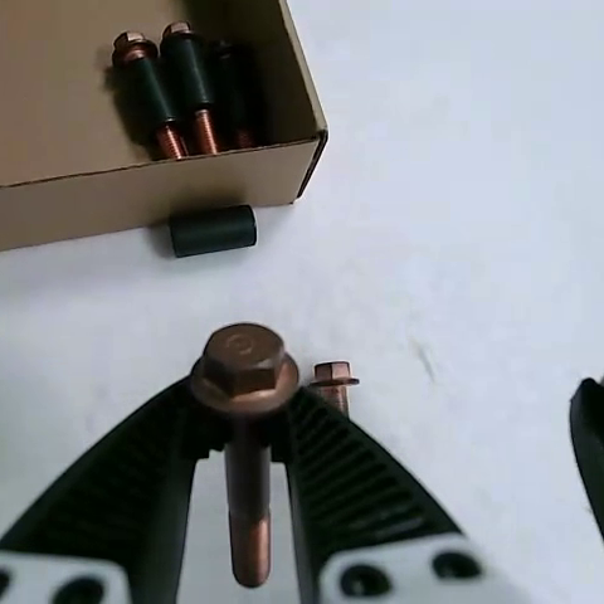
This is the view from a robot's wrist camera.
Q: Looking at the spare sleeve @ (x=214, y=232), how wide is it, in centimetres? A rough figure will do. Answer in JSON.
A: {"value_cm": 2}
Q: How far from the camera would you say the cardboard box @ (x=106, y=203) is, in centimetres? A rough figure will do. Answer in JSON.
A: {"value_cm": 27}
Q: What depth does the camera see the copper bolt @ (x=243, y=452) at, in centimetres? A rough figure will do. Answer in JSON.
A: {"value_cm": 12}
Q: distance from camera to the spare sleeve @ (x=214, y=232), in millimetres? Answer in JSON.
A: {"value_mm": 285}
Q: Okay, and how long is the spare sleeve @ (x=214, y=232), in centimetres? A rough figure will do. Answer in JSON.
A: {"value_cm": 4}
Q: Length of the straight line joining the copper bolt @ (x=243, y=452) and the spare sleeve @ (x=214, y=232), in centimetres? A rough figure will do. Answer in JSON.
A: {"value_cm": 18}
